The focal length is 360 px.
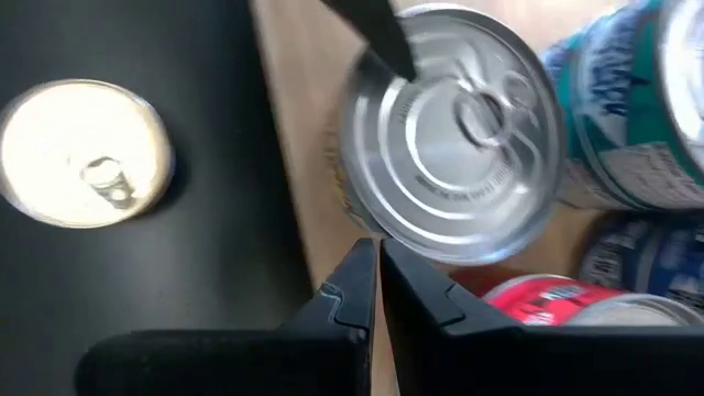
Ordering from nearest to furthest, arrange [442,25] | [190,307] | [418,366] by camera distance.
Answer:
1. [418,366]
2. [442,25]
3. [190,307]

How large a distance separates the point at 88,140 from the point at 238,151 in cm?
9.4

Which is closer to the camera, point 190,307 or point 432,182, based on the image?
point 432,182

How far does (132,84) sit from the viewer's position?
255 millimetres

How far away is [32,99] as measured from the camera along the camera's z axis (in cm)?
20.1

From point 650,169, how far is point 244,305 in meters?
0.25

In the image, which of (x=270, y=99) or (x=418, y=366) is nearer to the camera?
(x=418, y=366)

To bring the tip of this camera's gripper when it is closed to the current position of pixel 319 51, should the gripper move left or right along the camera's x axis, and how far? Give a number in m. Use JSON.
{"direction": "left", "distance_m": 0.023}

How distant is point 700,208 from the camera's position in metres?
0.13

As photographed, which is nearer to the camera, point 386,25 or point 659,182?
point 386,25

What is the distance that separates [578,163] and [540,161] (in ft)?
0.08

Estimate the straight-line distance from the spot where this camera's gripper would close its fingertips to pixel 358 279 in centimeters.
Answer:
3.5

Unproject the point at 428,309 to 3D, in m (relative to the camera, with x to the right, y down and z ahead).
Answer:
(0.014, 0.020, 0.065)

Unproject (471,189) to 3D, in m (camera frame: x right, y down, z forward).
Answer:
(0.042, -0.003, 0.123)

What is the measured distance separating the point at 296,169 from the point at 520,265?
11.4 cm

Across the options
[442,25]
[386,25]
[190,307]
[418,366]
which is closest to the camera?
[418,366]

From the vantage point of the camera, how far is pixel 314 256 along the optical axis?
0.14 meters

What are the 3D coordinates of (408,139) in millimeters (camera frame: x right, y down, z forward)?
(19, -20, 118)

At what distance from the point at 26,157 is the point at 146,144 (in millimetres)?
62

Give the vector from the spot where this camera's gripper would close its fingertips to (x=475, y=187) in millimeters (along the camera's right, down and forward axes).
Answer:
(33, -22, 14)

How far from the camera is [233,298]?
0.876ft

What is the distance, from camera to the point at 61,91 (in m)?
0.20

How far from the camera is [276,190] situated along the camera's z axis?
28.0 centimetres

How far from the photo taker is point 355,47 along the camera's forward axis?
0.15 metres

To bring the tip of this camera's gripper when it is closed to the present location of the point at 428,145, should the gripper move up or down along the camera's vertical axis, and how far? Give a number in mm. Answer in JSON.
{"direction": "up", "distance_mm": 36}

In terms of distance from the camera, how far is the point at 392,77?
0.376ft
